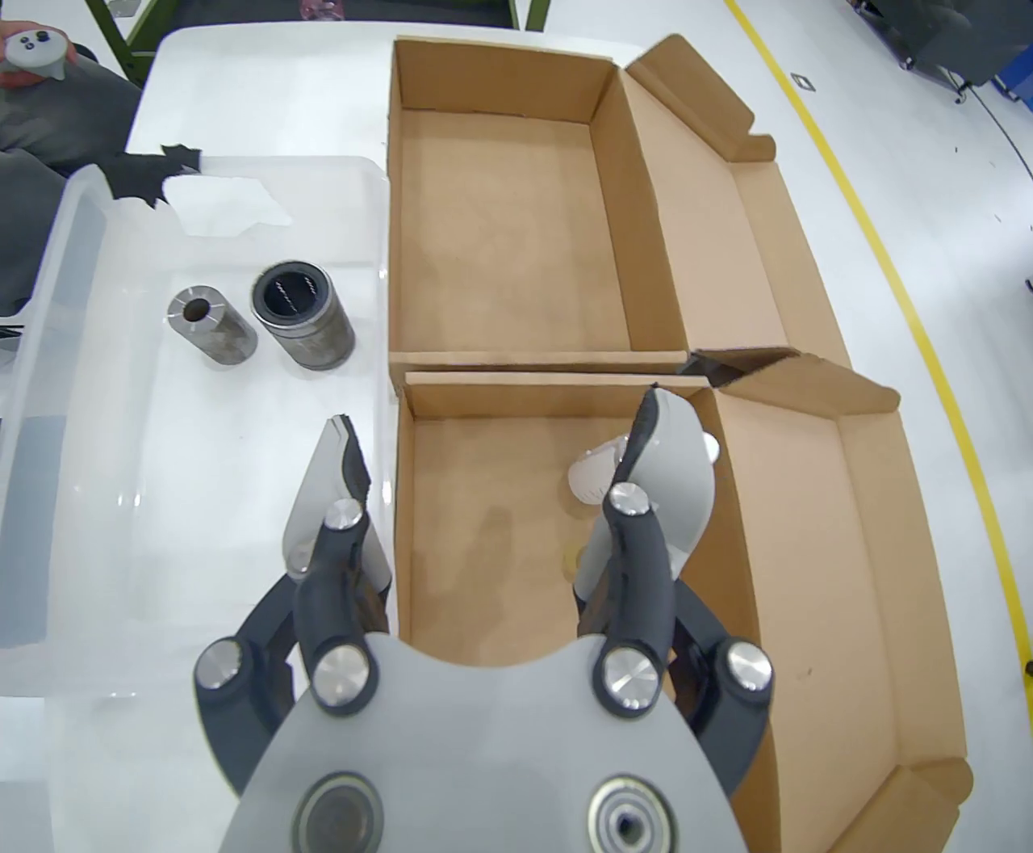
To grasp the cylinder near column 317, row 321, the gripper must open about 2 in.
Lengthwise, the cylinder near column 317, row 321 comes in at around 3 in.
